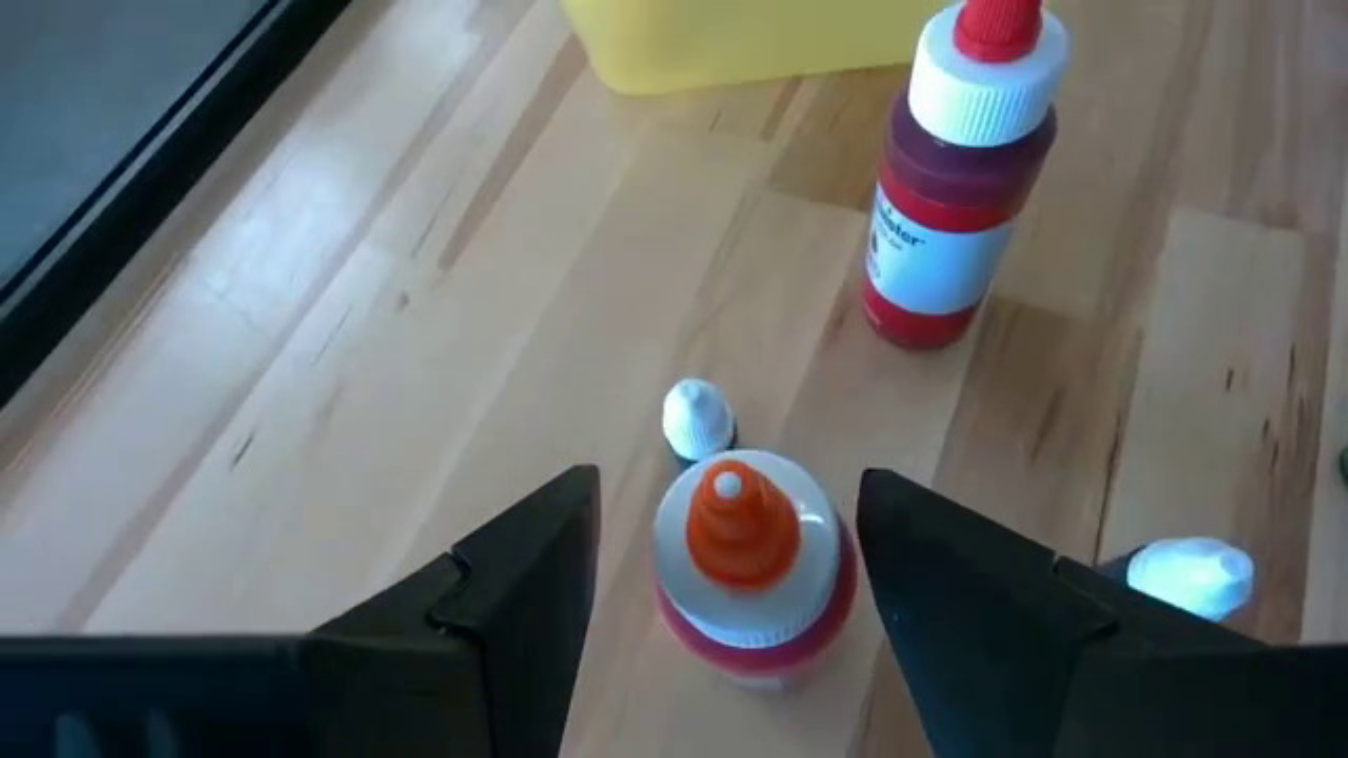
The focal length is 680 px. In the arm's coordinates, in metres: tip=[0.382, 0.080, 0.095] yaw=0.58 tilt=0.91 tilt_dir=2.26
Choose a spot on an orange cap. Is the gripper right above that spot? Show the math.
Orange cap: at (734, 552)
Spot straight below the gripper: (742, 505)
Offset right in the image: about -0.002 m
Offset up in the image: about -0.008 m
Image right, in the arm's axes = (cos(yaw), sin(yaw)) = (cos(0.58), sin(0.58)) = (0.836, 0.548)
Image up, in the arm's axes = (-sin(yaw), cos(yaw)) = (-0.548, 0.836)
Move = offset right * image right + offset up * image up = -0.002 * (0.836, 0.548) + (-0.008) * (-0.548, 0.836) = (0.003, -0.008) m
New position = tip + move = (0.382, 0.080) + (0.003, -0.008) = (0.385, 0.072) m
Distance to move = sqrt(0.003^2 + (-0.008)^2) = 0.009 m
Lined up (within 0.02 m)? 0.009 < 0.02, so yes
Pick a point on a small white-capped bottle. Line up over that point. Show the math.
Small white-capped bottle: at (696, 413)
Spot straight below the gripper: (742, 505)
Offset right in the image: about -0.013 m
Offset up in the image: about 0.043 m
Image right, in the arm's axes = (cos(yaw), sin(yaw)) = (cos(0.58), sin(0.58)) = (0.836, 0.548)
Image up, in the arm's axes = (-sin(yaw), cos(yaw)) = (-0.548, 0.836)
Move = offset right * image right + offset up * image up = -0.013 * (0.836, 0.548) + 0.043 * (-0.548, 0.836) = (-0.034, 0.029) m
New position = tip + move = (0.382, 0.080) + (-0.034, 0.029) = (0.348, 0.109) m
Distance to move = sqrt((-0.034)^2 + 0.029^2) = 0.045 m
Lined up before the move (within 0.02 m)? 0.045 >= 0.02, so no
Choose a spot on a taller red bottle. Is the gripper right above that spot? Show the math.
Taller red bottle: at (950, 184)
Spot straight below the gripper: (742, 505)
Offset right in the image: about 0.049 m
Offset up in the image: about 0.072 m
Image right, in the arm's axes = (cos(yaw), sin(yaw)) = (cos(0.58), sin(0.58)) = (0.836, 0.548)
Image up, in the arm's axes = (-sin(yaw), cos(yaw)) = (-0.548, 0.836)
Move = offset right * image right + offset up * image up = 0.049 * (0.836, 0.548) + 0.072 * (-0.548, 0.836) = (0.002, 0.087) m
New position = tip + move = (0.382, 0.080) + (0.002, 0.087) = (0.384, 0.167) m
Distance to move = sqrt(0.002^2 + 0.087^2) = 0.087 m
Lined up (within 0.02 m)? 0.087 >= 0.02, so no
